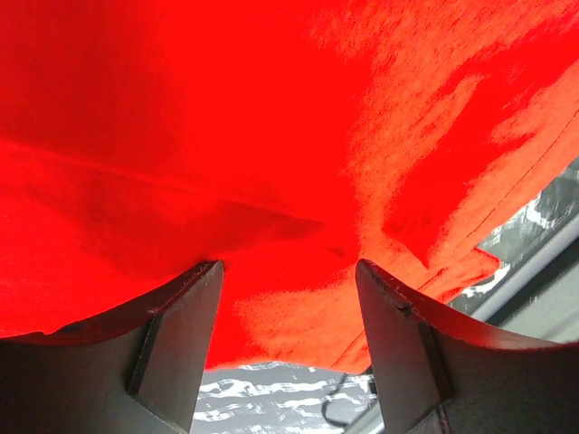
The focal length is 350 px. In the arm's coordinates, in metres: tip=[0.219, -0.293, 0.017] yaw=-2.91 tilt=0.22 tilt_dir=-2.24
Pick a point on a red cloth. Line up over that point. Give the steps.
Red cloth: at (290, 140)
Going straight down, the gripper lands at: (286, 266)
Error right in the image ≈ 0.001 m
Error up in the image ≈ 0.057 m
Image right, in the arm's axes = (cos(yaw), sin(yaw)) = (cos(-2.91), sin(-2.91)) = (-0.973, -0.230)
Image up, in the arm's axes = (-sin(yaw), cos(yaw)) = (0.230, -0.973)
Move = error right * image right + error up * image up = 0.001 * (-0.973, -0.230) + 0.057 * (0.230, -0.973) = (0.012, -0.056) m
Goal = tip + move = (0.219, -0.293) + (0.012, -0.056) = (0.231, -0.349) m
Length of the move = sqrt(0.012^2 + (-0.056)^2) = 0.057 m
Lined up before moving (within 0.02 m)? 0.057 >= 0.02, so no
